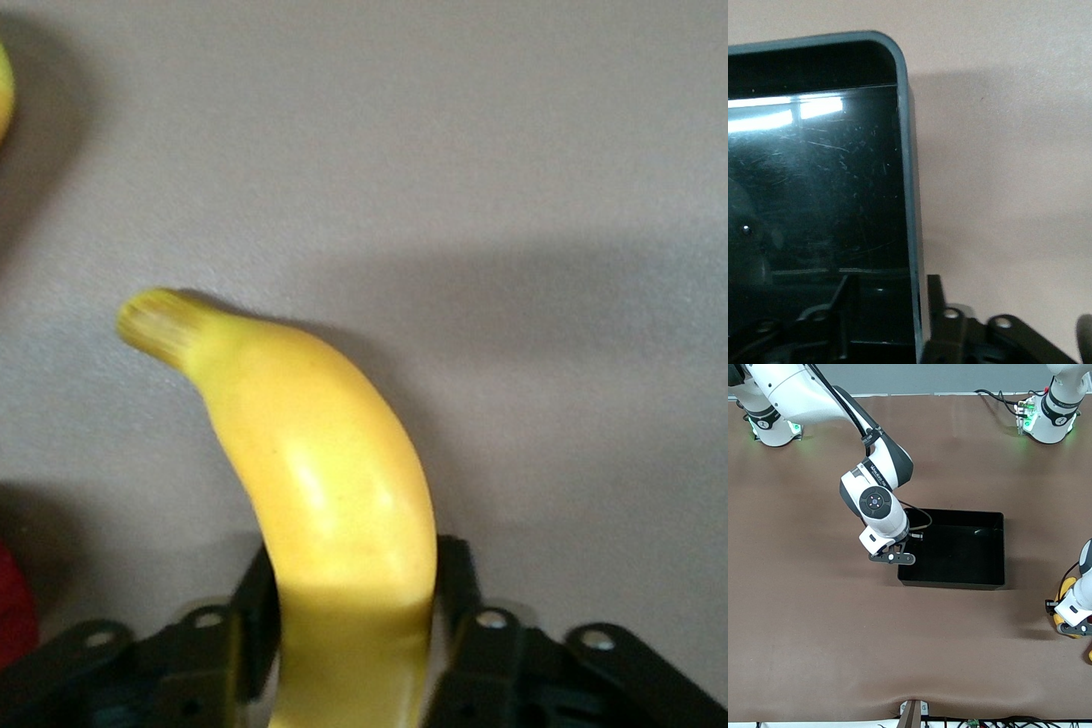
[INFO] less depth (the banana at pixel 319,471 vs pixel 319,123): the banana at pixel 319,471
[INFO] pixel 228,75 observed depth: 15 centimeters
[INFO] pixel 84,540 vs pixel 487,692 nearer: pixel 487,692
